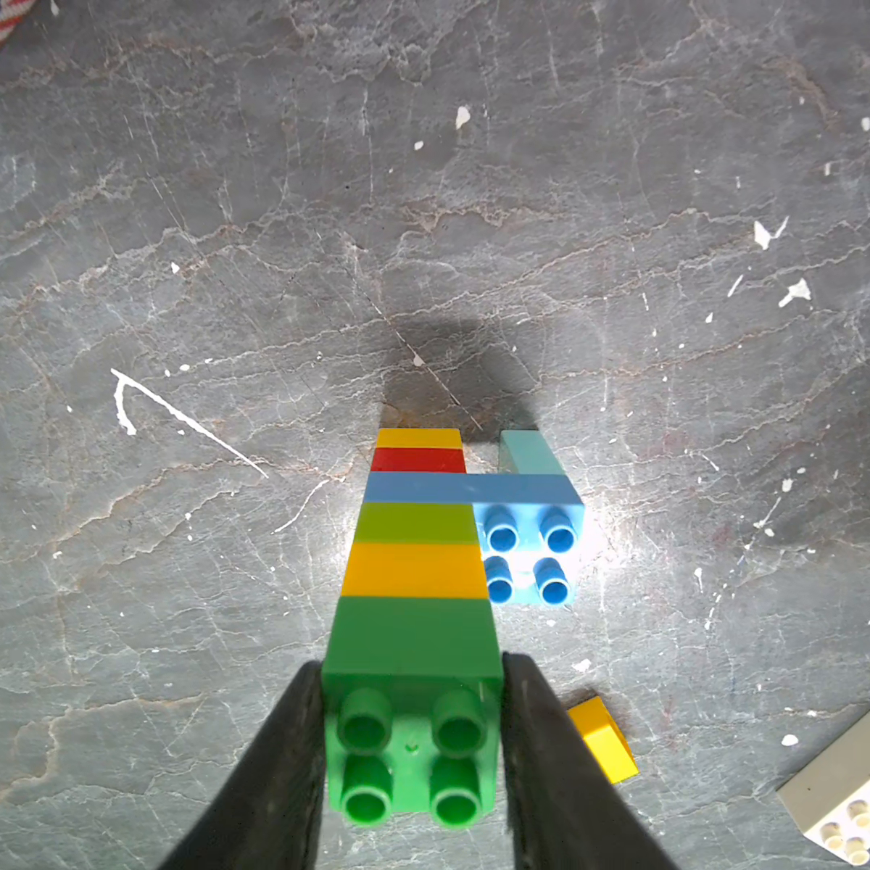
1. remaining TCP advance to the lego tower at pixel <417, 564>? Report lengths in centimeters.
around 1.9 cm
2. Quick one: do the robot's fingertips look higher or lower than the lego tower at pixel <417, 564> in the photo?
lower
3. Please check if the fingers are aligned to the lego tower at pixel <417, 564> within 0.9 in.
yes
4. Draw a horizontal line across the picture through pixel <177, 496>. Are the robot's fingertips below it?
yes
